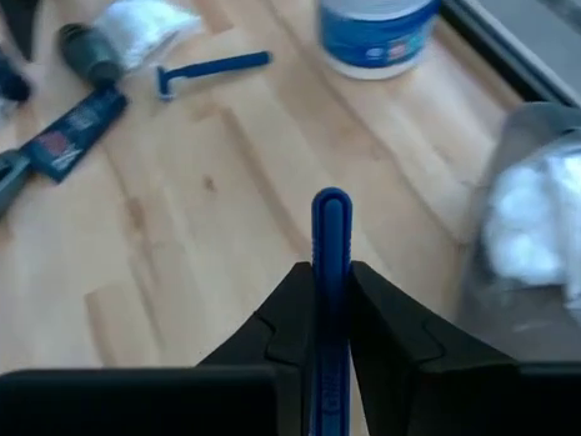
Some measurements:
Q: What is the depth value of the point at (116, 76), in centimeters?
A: Approximately 39.6 cm.
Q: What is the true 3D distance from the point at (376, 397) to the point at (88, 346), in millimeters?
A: Approximately 287 mm.
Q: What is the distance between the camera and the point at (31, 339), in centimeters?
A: Approximately 31.3 cm.
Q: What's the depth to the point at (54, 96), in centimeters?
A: Approximately 41.8 cm.
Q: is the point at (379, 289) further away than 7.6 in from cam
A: No.
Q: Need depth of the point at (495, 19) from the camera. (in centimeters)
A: Approximately 37.2 cm.
